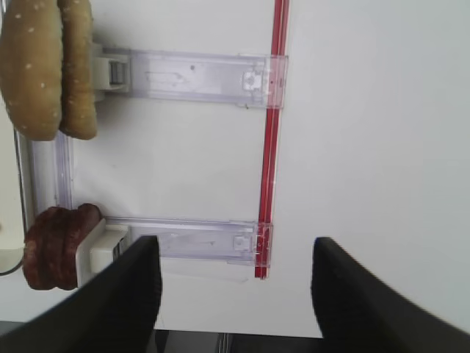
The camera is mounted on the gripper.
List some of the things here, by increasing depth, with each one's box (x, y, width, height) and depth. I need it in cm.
1. toy burger bun: [0, 0, 62, 140]; 17.3 cm
2. toy burger bun: [57, 0, 40, 140]; 20.6 cm
3. white plastic clip: [92, 43, 39, 58]; 23.3 cm
4. brown toy meat patty: [24, 204, 79, 86]; 24.2 cm
5. white plastic clip: [76, 219, 55, 69]; 26.5 cm
6. clear plastic rail: [104, 49, 184, 60]; 26.9 cm
7. red tape strip: [255, 0, 34, 279]; 29.4 cm

